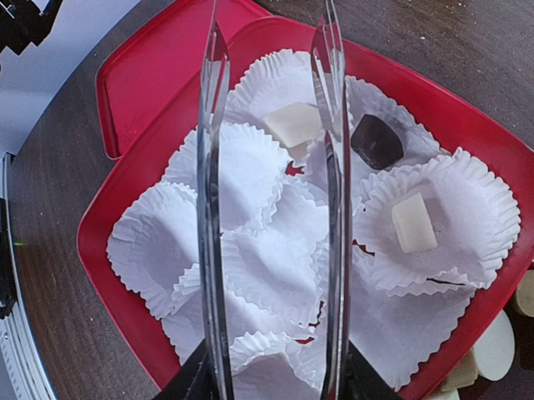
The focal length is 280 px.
> If the arm jogs its gripper a bit to the left in the camera image, does that move it away from or toward the white cube at column 412, row 224?
A. away from
B. toward
A
> Which half of the frame is the worse place to drop a tool that must not touch the part of the dark red tray at column 456, row 124, left or right?
A. left
B. right
B
